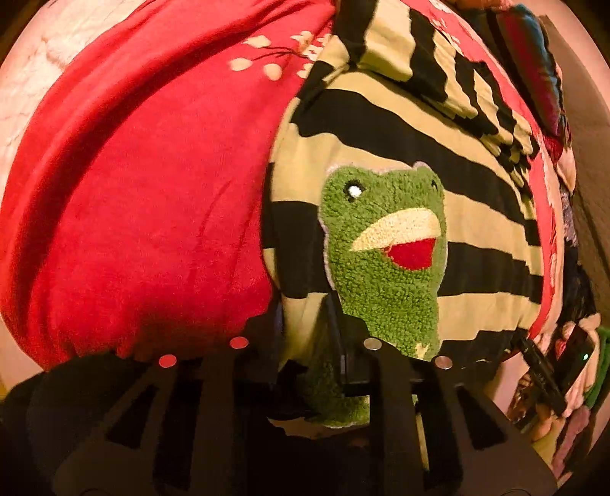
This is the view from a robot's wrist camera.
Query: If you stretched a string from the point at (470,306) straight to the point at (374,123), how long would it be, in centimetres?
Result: Roughly 16.9 cm
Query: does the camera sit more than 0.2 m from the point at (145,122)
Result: No
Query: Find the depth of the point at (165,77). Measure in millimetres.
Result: Roughly 86 mm
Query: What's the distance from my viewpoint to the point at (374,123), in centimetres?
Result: Roughly 13.5 cm
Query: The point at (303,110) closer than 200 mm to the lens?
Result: Yes
